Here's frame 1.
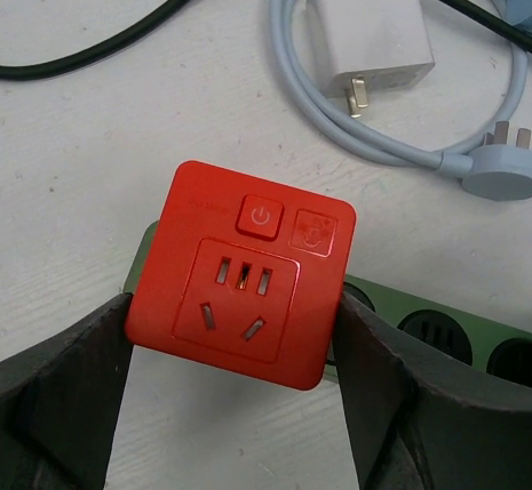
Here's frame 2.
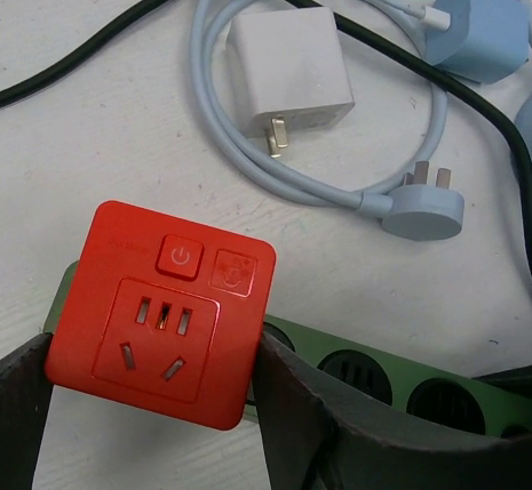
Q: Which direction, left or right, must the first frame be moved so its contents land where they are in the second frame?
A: left
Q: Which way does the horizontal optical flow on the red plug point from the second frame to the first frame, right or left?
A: right
